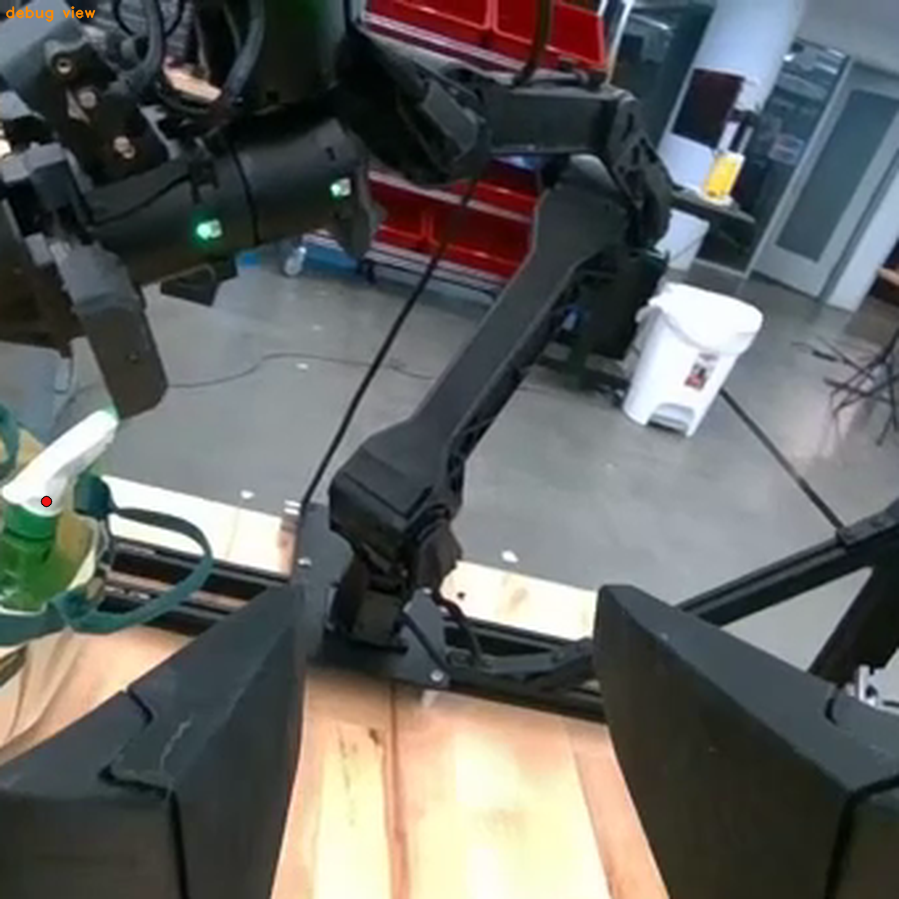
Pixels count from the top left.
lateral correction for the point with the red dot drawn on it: 19.8 cm left
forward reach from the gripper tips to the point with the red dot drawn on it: 34.8 cm
